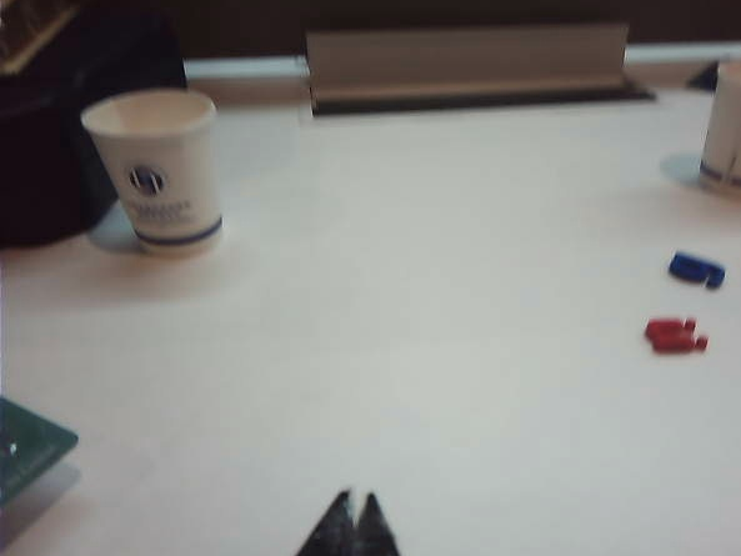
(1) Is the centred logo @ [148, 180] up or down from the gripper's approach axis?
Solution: down
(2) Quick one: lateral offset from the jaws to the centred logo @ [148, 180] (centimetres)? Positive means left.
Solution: 14.5
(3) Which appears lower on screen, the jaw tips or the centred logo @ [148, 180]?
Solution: The jaw tips.
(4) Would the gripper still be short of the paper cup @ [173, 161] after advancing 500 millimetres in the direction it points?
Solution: No.
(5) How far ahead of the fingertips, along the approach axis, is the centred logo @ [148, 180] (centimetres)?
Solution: 25.3
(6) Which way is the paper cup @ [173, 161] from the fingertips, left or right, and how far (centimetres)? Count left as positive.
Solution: 12.9
